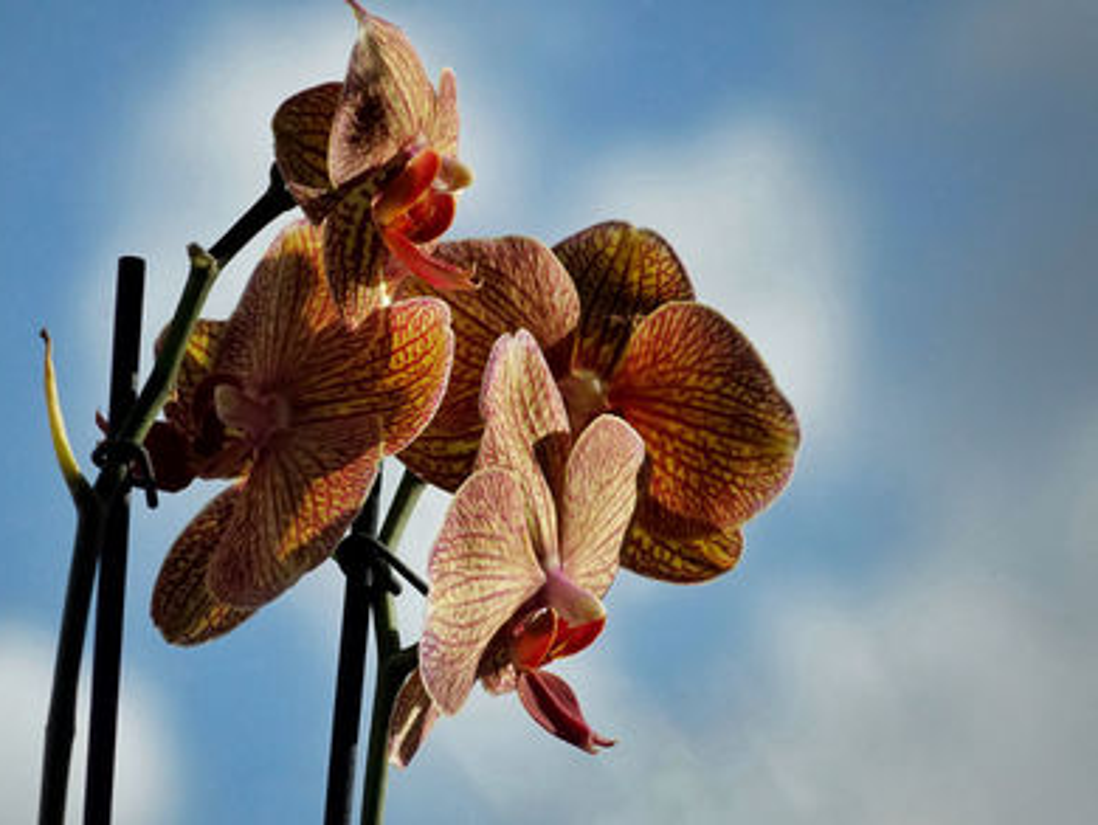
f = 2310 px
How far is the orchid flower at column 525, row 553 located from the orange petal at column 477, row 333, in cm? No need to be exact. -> It's about 5 centimeters.
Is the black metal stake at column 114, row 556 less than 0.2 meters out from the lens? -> no
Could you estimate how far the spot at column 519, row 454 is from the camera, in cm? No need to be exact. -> The camera is 40 centimeters from the spot at column 519, row 454.
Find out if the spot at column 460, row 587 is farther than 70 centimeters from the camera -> no
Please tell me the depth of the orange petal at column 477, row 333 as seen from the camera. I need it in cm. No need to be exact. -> The orange petal at column 477, row 333 sits about 44 centimeters away.
